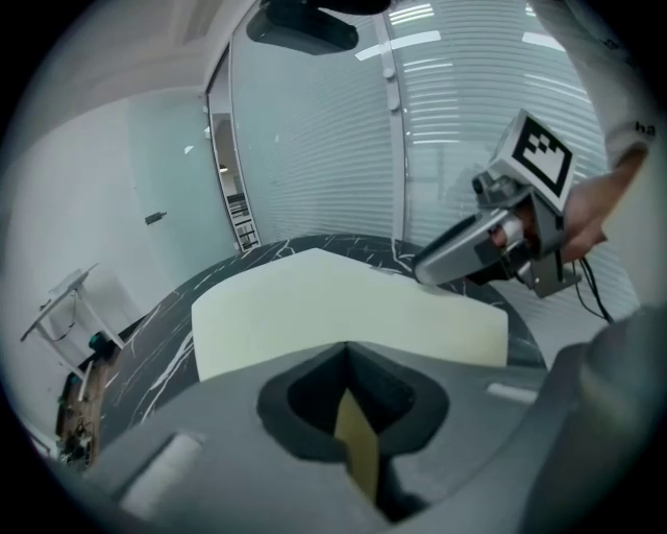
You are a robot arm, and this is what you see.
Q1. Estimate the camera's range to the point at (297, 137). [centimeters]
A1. 54.6 centimeters

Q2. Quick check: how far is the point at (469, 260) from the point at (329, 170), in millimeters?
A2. 575 millimeters

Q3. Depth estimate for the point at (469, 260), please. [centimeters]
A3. 11.0 centimeters

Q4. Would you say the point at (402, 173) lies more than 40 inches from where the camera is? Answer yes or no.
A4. no

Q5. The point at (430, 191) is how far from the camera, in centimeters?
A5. 37.8 centimeters

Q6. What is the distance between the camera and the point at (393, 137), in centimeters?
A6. 35.1 centimeters

